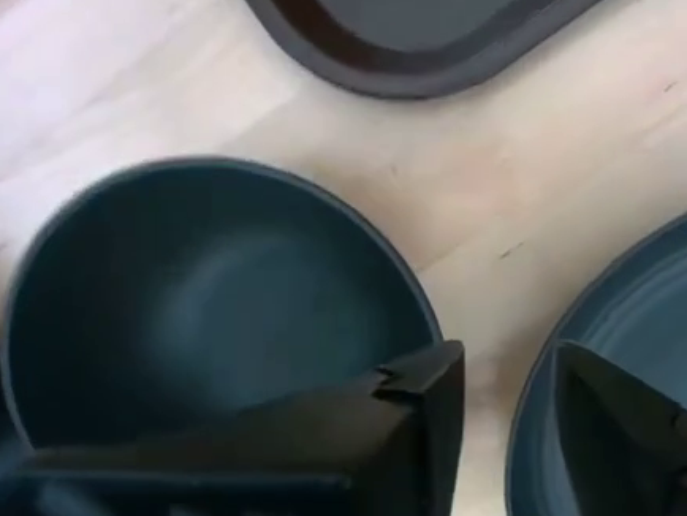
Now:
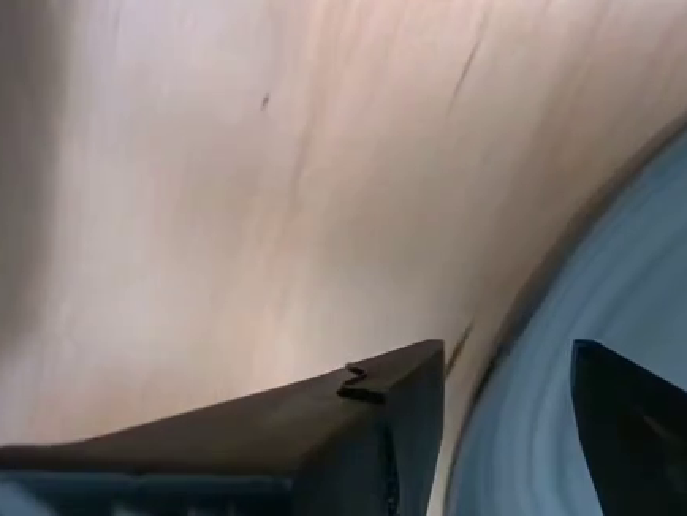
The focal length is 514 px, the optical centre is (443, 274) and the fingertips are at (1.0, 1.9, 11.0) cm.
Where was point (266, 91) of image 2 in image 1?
[676, 80]
